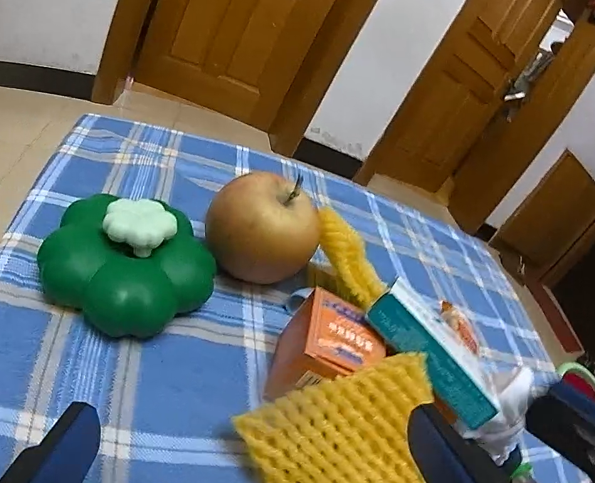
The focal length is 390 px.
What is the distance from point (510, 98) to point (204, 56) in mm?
1884

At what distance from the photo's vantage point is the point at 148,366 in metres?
0.16

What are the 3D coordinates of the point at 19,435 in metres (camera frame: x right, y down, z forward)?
(-0.106, 0.071, 0.105)

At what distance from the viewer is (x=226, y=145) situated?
36.4 cm

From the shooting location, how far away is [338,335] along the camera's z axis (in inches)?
6.70

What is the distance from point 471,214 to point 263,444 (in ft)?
8.10

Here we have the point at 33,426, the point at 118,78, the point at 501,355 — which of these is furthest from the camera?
the point at 118,78

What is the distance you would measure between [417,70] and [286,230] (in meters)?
1.70

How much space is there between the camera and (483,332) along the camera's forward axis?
1.109 feet

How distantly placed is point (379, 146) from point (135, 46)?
4.150 feet

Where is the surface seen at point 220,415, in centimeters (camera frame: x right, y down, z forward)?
(-3.4, 7.8, 15.8)

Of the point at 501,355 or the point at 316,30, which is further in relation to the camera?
the point at 316,30

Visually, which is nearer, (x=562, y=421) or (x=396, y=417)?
(x=562, y=421)

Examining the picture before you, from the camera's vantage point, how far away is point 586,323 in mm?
2231

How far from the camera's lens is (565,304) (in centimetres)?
246.3

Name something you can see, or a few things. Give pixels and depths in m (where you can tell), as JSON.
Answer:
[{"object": "orange carton", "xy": [325, 350], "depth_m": 0.159}, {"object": "apple", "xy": [263, 237], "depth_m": 0.204}, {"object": "yellow foam fruit net", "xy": [335, 450]}, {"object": "green flower-shaped lidded container", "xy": [128, 272], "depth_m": 0.163}, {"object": "white-and-teal box", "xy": [435, 353], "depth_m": 0.170}]

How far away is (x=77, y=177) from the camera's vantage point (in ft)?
0.78

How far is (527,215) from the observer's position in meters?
2.27
